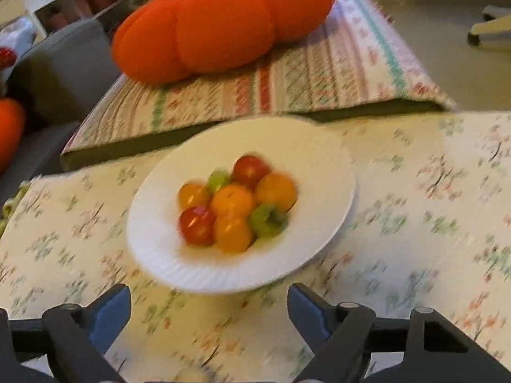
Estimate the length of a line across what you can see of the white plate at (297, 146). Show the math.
Actual size ≈ 20.7 cm
Edges: (134, 256), (349, 153)
Apparent size = sqrt((349 - 134)^2 + (256 - 153)^2) = 238 px
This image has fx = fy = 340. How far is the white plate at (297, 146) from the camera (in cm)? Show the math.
Distance from the camera = focal length * actual size / apparent size = 340 * 20.7 / 238 = 29.6 cm
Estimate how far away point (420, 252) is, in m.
0.237
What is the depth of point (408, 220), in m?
0.260
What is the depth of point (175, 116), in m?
0.435
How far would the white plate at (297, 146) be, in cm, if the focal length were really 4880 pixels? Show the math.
Distance from the camera = focal length * actual size / apparent size = 4880 * 20.7 / 238 = 424.4 cm
